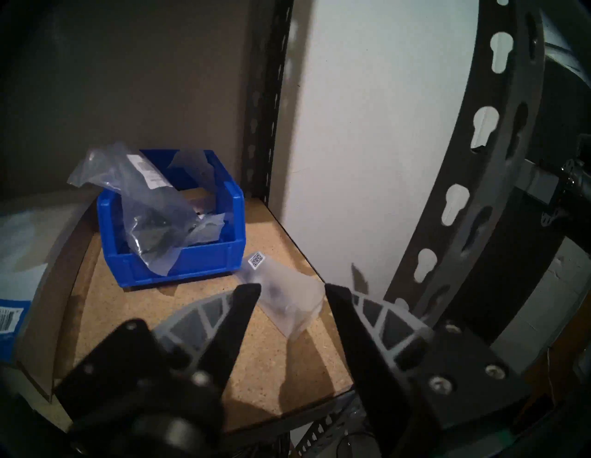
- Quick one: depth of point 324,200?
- 471 mm.
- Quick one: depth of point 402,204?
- 585 mm.
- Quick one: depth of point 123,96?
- 248 mm.
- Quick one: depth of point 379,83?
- 388 mm.
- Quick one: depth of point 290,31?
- 291 mm.
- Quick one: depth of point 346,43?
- 328 mm.
